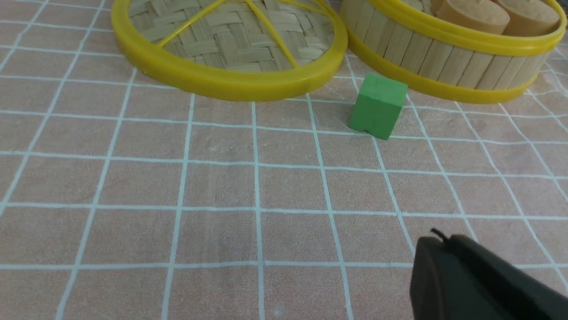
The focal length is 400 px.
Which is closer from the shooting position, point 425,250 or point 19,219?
point 425,250

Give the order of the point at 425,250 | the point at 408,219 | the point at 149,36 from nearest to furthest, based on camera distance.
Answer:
1. the point at 425,250
2. the point at 408,219
3. the point at 149,36

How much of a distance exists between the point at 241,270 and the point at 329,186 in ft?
0.297

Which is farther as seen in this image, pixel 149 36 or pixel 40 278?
pixel 149 36

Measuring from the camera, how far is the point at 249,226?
0.807ft

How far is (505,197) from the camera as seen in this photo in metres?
0.302

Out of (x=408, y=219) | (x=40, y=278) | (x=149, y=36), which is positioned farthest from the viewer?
(x=149, y=36)

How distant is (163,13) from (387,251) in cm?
28.4

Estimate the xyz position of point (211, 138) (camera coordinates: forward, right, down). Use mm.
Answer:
(295, -55, -20)

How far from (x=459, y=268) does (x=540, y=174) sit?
0.284 meters

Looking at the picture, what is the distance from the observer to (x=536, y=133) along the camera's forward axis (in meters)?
0.366

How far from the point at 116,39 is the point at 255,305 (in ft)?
0.924

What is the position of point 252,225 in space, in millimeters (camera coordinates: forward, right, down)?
(247, -21, 37)

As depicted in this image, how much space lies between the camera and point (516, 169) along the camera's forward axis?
32.7 centimetres

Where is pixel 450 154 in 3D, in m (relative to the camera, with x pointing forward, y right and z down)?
(0.327, 0.134, -0.009)

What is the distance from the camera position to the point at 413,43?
0.357 meters

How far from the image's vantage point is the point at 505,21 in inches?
13.68

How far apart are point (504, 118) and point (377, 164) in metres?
0.157

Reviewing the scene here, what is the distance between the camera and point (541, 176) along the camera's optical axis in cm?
32.6

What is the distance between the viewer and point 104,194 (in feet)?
0.806

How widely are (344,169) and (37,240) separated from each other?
0.197 meters

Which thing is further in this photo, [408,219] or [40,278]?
[408,219]

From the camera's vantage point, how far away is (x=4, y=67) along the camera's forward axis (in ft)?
1.028
